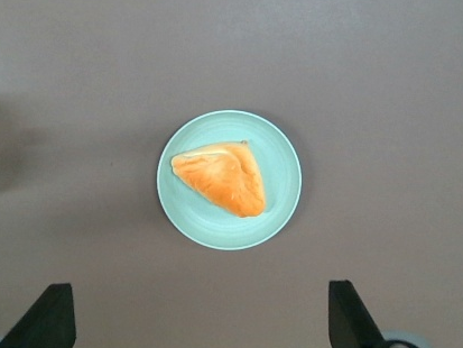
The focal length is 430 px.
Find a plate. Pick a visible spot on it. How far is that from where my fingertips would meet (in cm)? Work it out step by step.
Where the fingertips would meet: pixel (205, 278), depth: about 15.5 cm
Plate: pixel (206, 223), depth: about 61.7 cm
Ahead = object depth - fingertip depth = 61.7 - 15.5 = 46.2 cm
Right of the fingertips: about -2.7 cm
Down from the fingertips: about 8.1 cm
Straight-line distance = sqrt(ahead^2 + right^2 + down^2) = sqrt(46.2^2 + (-2.7)^2 + 8.1^2) = 47.0 cm
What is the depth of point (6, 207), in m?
0.628
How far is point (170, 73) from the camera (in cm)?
59.8
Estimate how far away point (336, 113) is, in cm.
60.7
